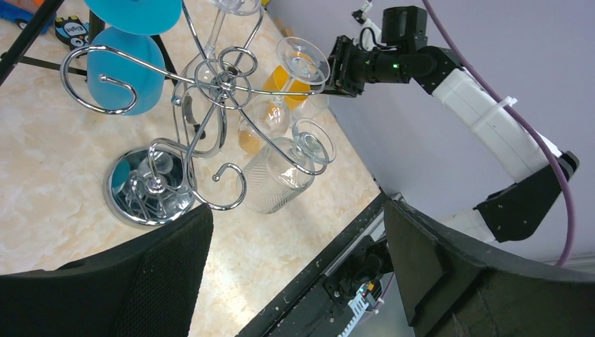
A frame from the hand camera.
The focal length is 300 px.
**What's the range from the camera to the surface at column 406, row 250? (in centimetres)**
11.9 centimetres

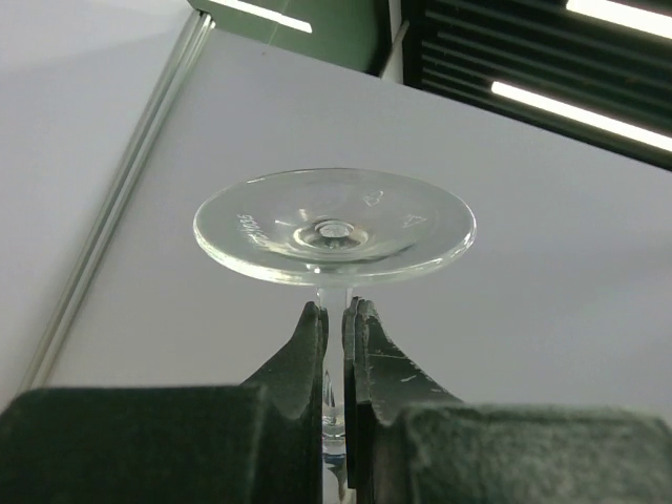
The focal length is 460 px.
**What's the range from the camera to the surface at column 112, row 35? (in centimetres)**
68.4 centimetres

